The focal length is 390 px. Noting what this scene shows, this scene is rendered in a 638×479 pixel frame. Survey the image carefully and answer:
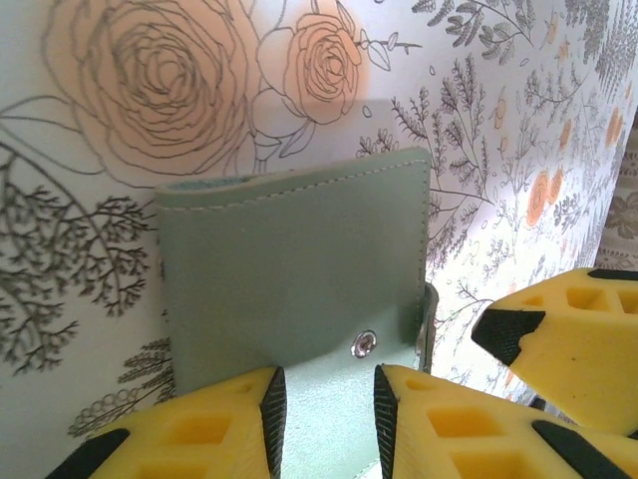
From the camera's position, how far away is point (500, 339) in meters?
0.118

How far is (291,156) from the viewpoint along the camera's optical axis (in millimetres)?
97

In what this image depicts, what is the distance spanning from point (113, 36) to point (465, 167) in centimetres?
14.5

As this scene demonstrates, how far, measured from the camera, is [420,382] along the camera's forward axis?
79 mm

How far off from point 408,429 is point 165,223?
0.178ft

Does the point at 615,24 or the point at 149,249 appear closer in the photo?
the point at 149,249

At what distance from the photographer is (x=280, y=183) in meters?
0.078

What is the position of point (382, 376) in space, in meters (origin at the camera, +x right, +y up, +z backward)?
(0.013, -0.029, -0.083)

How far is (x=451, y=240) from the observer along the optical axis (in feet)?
0.585

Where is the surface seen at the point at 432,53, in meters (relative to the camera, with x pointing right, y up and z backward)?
(0.037, 0.063, -0.131)

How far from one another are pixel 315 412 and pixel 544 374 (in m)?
0.071

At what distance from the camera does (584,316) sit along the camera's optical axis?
105 mm

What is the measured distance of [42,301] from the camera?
66mm

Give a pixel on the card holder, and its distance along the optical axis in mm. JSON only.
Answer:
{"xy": [299, 260], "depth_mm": 85}

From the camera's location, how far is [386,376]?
81 mm

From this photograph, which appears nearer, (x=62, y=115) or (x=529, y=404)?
(x=62, y=115)

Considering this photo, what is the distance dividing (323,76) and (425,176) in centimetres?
3.7

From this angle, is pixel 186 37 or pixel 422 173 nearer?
pixel 186 37
